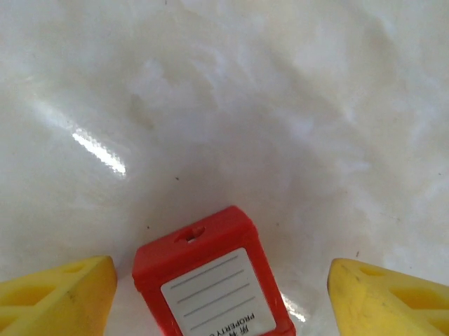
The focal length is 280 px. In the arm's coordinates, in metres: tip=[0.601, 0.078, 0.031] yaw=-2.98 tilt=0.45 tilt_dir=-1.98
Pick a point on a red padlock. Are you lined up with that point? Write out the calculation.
Red padlock: at (205, 280)
Spot straight below the gripper: (222, 270)
Offset right in the image ≈ -0.008 m
Offset up in the image ≈ 0.002 m
Image right, in the arm's axes = (cos(yaw), sin(yaw)) = (cos(-2.98), sin(-2.98)) = (-0.987, -0.161)
Image up, in the arm's axes = (-sin(yaw), cos(yaw)) = (0.161, -0.987)
Move = offset right * image right + offset up * image up = -0.008 * (-0.987, -0.161) + 0.002 * (0.161, -0.987) = (0.008, -0.001) m
Goal = tip + move = (0.601, 0.078) + (0.008, -0.001) = (0.609, 0.077) m
Distance to move = sqrt(0.008^2 + (-0.001)^2) = 0.008 m
Lined up (within 0.02 m)? 0.008 < 0.02, so yes
